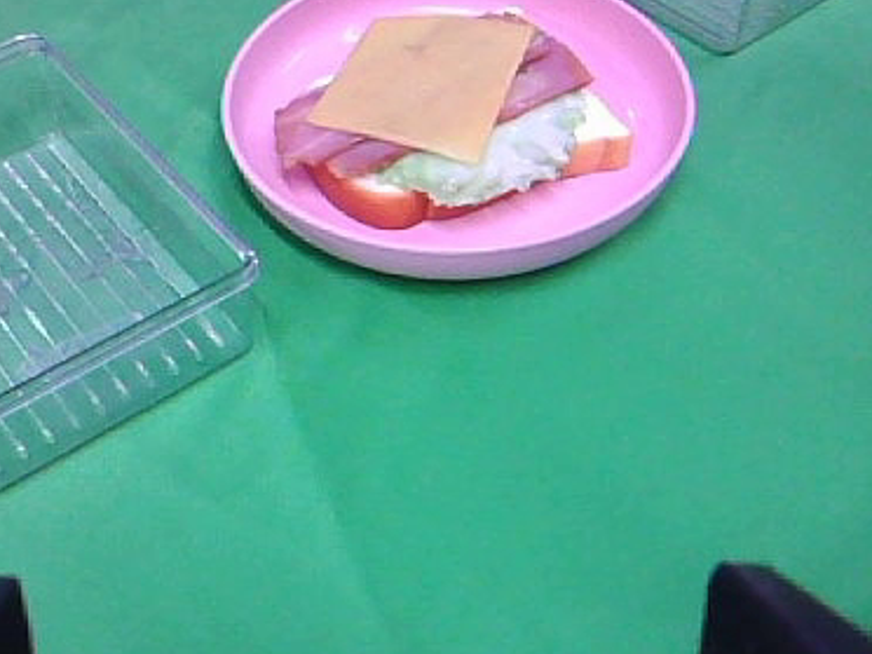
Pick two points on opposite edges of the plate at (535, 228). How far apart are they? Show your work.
Physical size ~ 20.8 cm
Opposite edges: (223, 117), (692, 117)
Size in the image = 692 - 223 = 469 px
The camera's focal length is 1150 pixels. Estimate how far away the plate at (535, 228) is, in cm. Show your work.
Distance = focal length * physical size / size in the image = 1150 * 20.8 / 469 = 51.0 cm
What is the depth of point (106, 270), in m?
0.499
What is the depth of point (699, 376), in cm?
45.2
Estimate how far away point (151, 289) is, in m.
0.491
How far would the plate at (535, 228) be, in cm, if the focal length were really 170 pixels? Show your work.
Distance = focal length * physical size / size in the image = 170 * 20.8 / 469 = 7.5 cm
